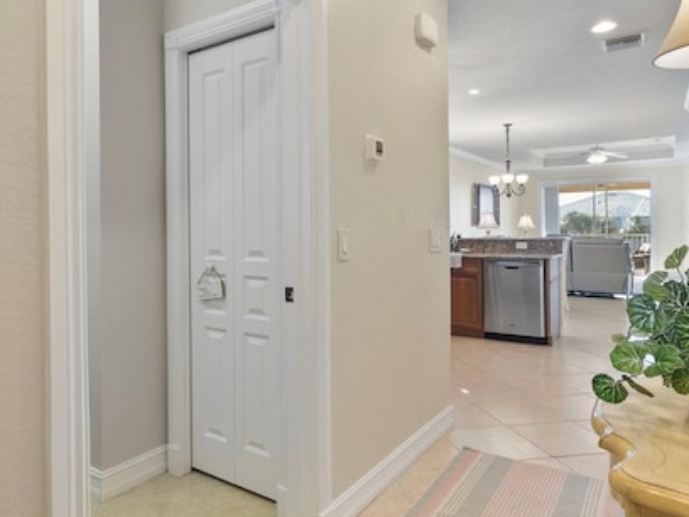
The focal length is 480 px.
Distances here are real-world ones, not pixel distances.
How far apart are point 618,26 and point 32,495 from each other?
4.45 meters

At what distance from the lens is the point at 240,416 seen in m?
2.18

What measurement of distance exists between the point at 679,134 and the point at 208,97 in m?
8.51

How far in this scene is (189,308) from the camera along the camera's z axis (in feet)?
7.59

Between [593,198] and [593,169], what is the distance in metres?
0.71

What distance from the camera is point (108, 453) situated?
6.88 ft

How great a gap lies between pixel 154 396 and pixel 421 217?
1.61 meters

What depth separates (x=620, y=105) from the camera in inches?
244

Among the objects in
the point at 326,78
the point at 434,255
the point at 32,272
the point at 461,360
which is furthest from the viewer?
the point at 461,360

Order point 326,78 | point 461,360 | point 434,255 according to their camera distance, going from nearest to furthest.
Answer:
point 326,78 < point 434,255 < point 461,360

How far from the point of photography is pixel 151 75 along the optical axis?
2.23 metres

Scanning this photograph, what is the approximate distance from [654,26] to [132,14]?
370 cm

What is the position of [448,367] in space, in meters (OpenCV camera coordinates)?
(0.60, 0.64, 2.95)

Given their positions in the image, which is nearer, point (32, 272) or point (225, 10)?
point (32, 272)

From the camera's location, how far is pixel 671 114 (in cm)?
672

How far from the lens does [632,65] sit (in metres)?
4.64

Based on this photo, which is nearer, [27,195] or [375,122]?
[27,195]

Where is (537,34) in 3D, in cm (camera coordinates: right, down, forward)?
(149, -175, 385)

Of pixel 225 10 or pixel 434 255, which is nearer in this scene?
pixel 225 10

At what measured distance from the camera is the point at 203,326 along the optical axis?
7.47ft

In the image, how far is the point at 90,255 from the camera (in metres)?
2.04

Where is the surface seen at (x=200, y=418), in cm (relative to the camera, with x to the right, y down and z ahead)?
(-70, 77, 232)

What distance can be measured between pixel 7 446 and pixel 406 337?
5.97 ft
